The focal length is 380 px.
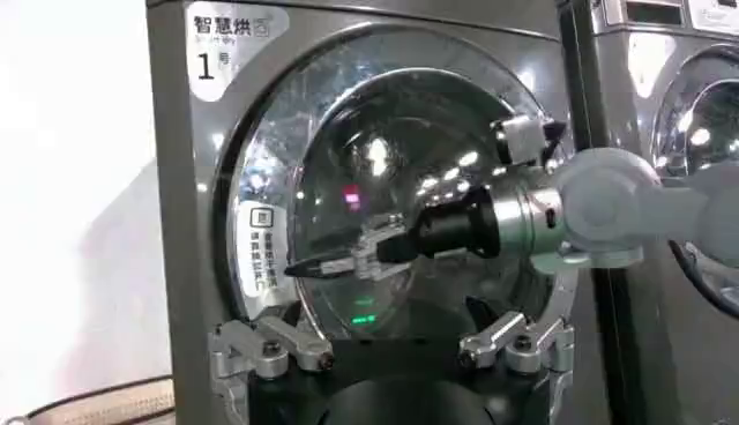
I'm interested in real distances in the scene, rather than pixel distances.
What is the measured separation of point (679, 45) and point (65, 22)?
4.378ft

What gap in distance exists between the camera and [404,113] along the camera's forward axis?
0.545 metres

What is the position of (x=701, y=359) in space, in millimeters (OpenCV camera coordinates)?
(648, 278, 742)

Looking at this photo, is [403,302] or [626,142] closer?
[403,302]

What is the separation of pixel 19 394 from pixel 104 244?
1.078ft

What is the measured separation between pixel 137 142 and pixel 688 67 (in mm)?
1232

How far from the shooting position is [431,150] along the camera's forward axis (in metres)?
0.554

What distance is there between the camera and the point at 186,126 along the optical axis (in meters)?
0.428

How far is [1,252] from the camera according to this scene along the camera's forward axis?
0.777m

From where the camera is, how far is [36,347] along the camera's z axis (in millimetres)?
789

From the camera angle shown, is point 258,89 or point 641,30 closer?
point 258,89

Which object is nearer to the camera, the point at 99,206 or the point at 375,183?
the point at 375,183

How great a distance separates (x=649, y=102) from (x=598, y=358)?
50.6 centimetres

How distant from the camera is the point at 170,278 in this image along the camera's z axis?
420 millimetres

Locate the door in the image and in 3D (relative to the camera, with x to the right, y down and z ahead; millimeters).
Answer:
(381,173), at (15, -60, 527)

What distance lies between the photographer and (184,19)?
432 mm

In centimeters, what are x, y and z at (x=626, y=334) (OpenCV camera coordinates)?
(49.0, 22.4, 72.4)

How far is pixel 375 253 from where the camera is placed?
35.7cm
